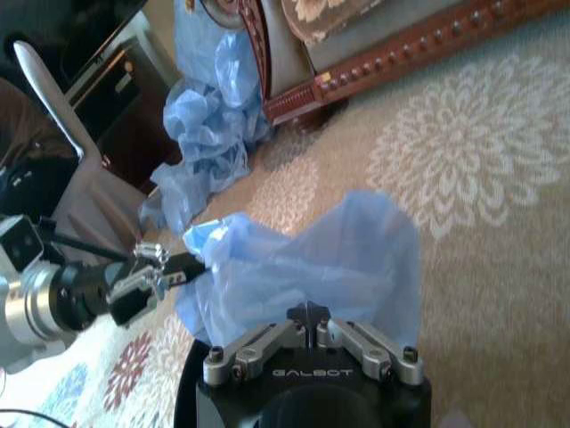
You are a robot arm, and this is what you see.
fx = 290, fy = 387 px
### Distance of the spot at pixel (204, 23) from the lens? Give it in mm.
1413 millimeters

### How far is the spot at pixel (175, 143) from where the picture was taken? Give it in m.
2.181 meters

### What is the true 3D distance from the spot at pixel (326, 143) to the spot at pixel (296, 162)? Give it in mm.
128 millimeters

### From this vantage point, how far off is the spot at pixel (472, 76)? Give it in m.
0.757 meters

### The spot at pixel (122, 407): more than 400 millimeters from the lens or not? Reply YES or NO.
YES

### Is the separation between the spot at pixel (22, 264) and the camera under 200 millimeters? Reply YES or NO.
NO

